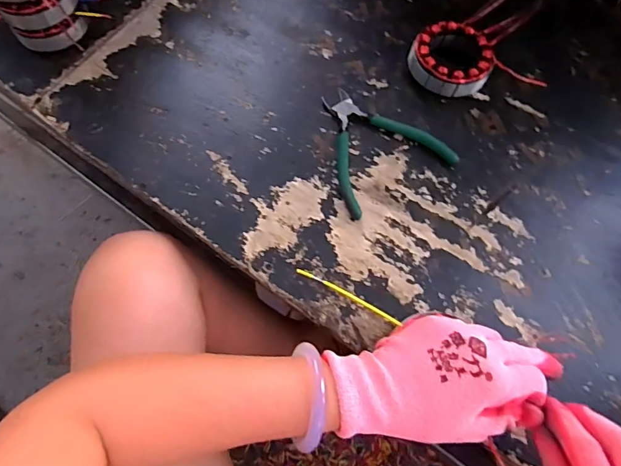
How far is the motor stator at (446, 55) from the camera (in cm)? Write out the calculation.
Edges: (406, 59), (496, 59)
Physical span parallel to the image plane: about 10.3 cm
Span in the image = 496 - 406 = 90 px
Focal length: about 440 px
Depth = focal length * physical span / span in the image = 440 * 10.3 / 90 = 50.4 cm
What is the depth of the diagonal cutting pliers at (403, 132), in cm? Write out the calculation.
Edges: (336, 159), (458, 159)
Physical span parallel to the image plane: about 13.1 cm
Span in the image = 458 - 336 = 122 px
Depth = focal length * physical span / span in the image = 440 * 13.1 / 122 = 47.2 cm
